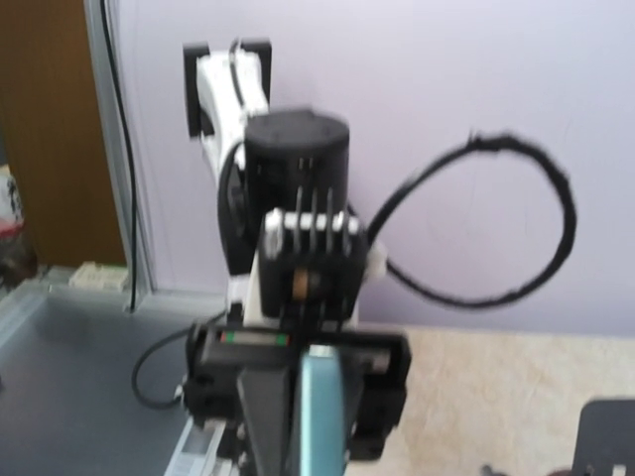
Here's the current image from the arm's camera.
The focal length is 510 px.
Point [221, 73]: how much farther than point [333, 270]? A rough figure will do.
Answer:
30 cm
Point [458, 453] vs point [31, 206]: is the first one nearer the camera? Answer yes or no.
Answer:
yes
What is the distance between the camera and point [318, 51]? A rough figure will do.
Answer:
61 cm
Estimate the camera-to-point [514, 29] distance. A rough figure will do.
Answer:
56 cm
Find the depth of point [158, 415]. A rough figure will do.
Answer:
58 cm
